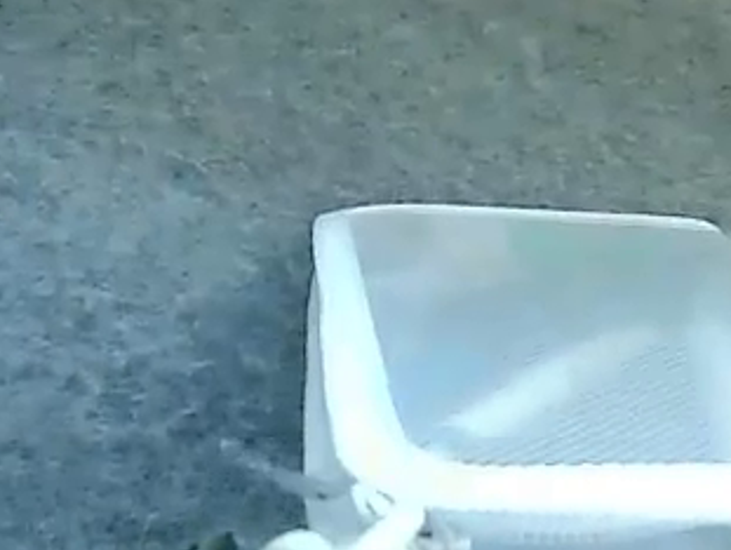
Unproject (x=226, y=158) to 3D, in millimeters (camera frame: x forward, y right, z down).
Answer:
(353, -46, -38)

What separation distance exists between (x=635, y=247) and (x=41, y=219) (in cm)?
18.1

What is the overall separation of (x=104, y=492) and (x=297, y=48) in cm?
19.9

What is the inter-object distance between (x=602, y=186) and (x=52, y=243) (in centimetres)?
18.5

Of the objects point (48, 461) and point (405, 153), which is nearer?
point (48, 461)

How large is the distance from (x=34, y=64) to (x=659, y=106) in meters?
0.23

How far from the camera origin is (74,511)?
0.844 feet

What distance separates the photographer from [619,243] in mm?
328

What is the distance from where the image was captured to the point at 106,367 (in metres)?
0.29

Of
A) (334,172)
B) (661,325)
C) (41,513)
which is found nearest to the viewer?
(41,513)

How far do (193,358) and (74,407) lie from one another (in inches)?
1.41

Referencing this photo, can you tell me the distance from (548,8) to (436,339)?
8.16 inches

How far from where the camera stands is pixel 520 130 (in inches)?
15.22

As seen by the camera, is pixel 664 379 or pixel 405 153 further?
pixel 405 153

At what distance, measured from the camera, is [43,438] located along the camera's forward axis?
27.0 cm

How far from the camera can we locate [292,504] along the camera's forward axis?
10.51 inches

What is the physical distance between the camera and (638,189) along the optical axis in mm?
374

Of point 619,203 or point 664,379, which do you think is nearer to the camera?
point 664,379

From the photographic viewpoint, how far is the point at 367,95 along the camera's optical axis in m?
0.39

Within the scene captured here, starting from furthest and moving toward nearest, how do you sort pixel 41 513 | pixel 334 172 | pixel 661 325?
pixel 334 172
pixel 661 325
pixel 41 513

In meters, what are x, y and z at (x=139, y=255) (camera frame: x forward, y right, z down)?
(0.318, -0.068, -0.006)

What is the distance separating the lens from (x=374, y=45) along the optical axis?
40.8 centimetres

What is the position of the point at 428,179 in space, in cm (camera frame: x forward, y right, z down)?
(36.2, 2.1, -3.2)
